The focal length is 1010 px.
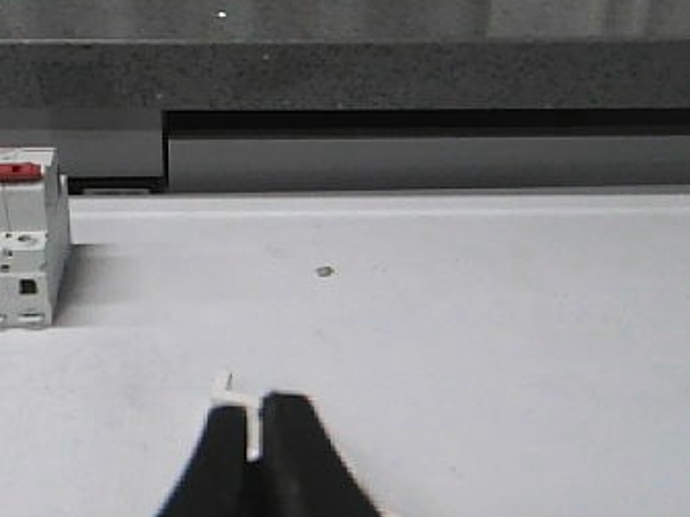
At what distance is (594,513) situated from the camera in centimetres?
37.8

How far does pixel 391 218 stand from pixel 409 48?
95 millimetres

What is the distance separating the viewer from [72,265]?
0.506 metres

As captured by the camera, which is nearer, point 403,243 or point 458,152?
point 403,243

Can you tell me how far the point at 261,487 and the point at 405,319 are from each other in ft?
1.282

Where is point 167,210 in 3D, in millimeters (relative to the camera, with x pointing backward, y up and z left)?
(-566, 27, 101)

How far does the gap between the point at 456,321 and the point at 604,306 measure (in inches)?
2.92

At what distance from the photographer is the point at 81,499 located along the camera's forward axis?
14.37 inches

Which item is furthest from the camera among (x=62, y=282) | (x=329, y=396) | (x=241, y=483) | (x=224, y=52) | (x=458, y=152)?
(x=458, y=152)

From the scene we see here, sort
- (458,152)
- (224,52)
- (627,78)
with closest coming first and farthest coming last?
(224,52), (627,78), (458,152)

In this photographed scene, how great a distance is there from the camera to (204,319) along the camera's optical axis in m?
0.471

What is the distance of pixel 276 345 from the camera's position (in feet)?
1.497

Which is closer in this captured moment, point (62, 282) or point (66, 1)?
point (62, 282)

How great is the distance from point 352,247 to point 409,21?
0.134 m

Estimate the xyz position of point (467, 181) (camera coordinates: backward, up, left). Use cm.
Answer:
(-61.2, 4.6, -7.3)

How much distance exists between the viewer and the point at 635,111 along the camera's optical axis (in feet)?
1.995

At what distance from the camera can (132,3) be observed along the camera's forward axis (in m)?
0.581

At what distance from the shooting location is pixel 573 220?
0.581 metres

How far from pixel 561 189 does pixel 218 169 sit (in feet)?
0.670

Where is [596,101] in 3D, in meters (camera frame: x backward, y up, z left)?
(-0.569, 0.087, -0.137)

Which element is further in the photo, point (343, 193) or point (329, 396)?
point (343, 193)

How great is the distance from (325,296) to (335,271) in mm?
25

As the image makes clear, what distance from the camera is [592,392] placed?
1.445ft
